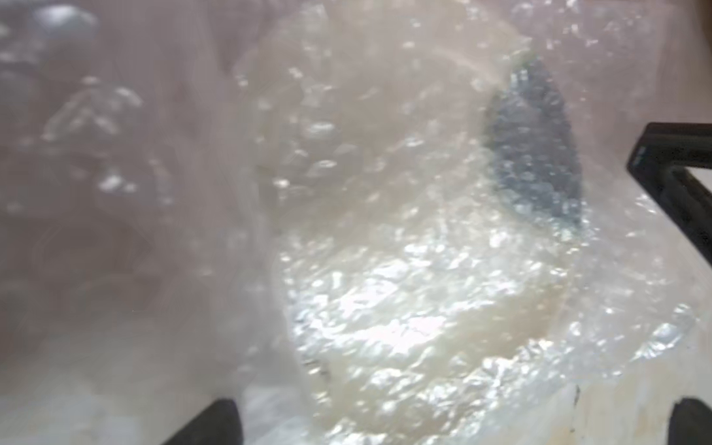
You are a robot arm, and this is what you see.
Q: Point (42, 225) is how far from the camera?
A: Point (42, 225) sits about 129 mm away.
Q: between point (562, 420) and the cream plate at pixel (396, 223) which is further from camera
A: Point (562, 420) is more distant.
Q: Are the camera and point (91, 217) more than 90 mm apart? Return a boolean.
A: True
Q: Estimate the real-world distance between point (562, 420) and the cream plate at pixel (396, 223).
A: Looks like 136 mm.
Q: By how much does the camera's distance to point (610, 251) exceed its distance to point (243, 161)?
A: Something like 70 mm.
